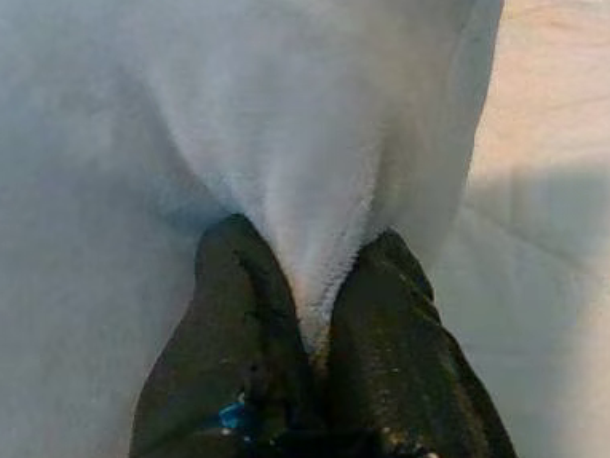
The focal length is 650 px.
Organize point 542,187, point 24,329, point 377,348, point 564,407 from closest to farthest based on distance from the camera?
1. point 377,348
2. point 24,329
3. point 564,407
4. point 542,187

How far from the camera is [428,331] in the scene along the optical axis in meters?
0.071

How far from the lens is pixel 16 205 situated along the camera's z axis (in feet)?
0.329

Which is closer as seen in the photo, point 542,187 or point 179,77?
point 179,77

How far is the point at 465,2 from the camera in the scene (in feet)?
0.561

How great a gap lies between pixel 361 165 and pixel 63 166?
0.049 metres

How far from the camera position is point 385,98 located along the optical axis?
3.99 inches

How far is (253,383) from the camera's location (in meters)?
0.063

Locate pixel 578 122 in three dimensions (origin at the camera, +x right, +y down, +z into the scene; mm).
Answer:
(161, -64, 397)

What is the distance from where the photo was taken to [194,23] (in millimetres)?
105

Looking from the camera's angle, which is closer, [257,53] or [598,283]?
[257,53]

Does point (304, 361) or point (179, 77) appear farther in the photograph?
point (179, 77)

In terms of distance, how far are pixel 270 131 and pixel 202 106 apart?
0.013 meters

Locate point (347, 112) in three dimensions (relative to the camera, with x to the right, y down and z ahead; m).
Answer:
(0.006, -0.017, 0.094)

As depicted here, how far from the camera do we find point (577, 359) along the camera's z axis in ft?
0.937

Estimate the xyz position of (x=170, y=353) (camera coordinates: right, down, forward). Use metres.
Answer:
(-0.015, 0.014, 0.072)

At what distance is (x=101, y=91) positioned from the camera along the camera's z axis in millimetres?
104

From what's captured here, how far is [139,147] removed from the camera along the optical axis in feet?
0.334

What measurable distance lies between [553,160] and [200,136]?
0.321 m

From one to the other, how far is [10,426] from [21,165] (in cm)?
4.1

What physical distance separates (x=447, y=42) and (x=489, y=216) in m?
0.218

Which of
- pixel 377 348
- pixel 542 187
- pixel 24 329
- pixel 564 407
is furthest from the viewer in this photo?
pixel 542 187

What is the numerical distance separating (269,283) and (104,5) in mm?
63
